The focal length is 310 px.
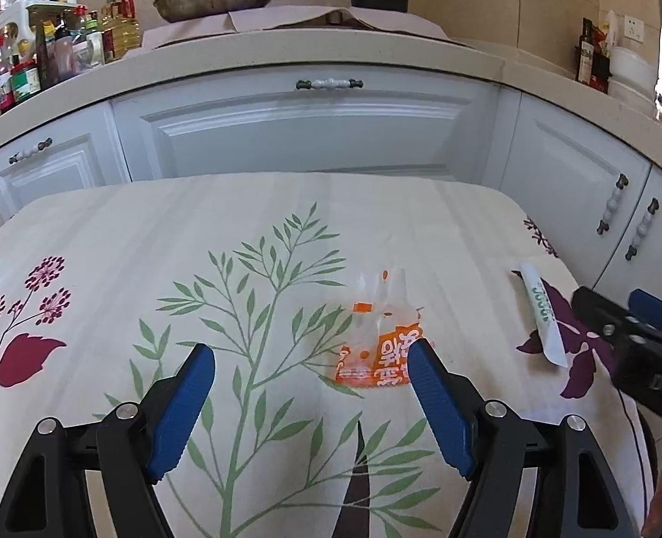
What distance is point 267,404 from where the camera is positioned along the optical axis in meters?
0.146

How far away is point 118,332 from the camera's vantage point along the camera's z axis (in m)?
0.171

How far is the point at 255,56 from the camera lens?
0.407 meters

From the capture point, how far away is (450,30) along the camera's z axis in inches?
29.50

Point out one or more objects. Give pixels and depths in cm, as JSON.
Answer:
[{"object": "pale counter", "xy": [306, 51], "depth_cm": 42.1}]

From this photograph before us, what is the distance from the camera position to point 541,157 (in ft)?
1.683

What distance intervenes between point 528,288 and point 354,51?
0.468m

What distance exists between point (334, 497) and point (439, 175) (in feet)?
2.319

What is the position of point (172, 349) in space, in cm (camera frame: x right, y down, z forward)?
(-9.6, 4.9, 16.6)

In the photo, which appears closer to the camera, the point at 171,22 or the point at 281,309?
the point at 281,309

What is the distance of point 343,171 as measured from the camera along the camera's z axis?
2.000 feet

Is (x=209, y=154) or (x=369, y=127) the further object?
(x=369, y=127)

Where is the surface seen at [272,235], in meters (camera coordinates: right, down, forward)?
(-0.049, -0.028, 0.256)

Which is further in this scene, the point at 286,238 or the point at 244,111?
the point at 244,111

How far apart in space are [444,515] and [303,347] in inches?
4.79

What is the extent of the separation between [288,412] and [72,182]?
1.994 ft

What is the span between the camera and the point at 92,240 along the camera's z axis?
0.250 meters

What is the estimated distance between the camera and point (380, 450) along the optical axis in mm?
130
